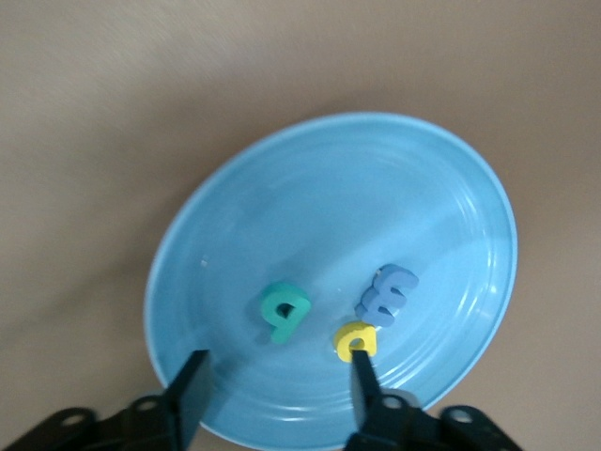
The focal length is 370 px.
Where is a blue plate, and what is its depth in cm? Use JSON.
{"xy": [339, 196], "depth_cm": 18.8}
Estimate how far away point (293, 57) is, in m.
0.16
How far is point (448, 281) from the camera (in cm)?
22.0
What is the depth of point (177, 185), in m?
0.17
